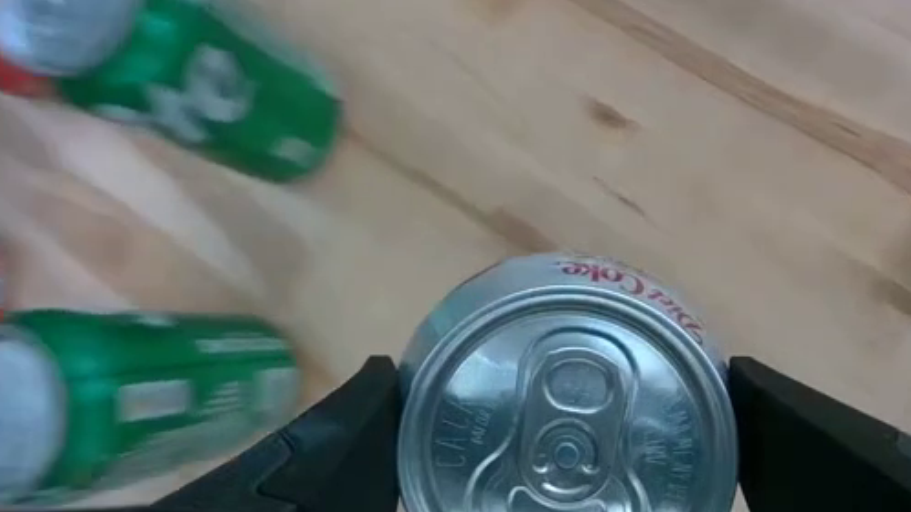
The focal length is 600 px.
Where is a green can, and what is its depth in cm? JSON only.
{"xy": [97, 399], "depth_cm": 18.1}
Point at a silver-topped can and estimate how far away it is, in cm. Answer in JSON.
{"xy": [569, 441], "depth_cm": 9.6}
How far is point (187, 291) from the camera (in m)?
0.31
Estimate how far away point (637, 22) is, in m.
0.27
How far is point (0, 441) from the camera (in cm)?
17.5
